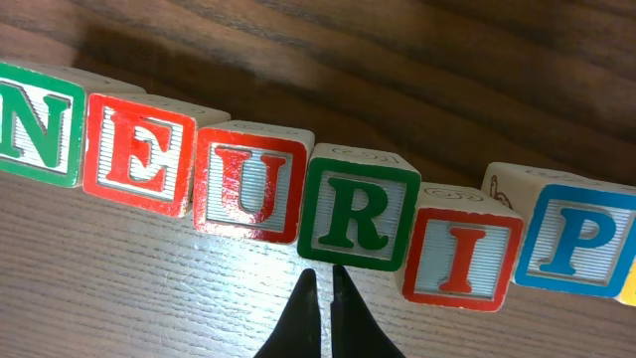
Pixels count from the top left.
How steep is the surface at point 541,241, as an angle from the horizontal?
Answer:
2 deg
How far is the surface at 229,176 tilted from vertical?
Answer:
90 deg
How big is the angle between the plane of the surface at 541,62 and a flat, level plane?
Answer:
0 deg
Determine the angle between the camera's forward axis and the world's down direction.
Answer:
13 deg
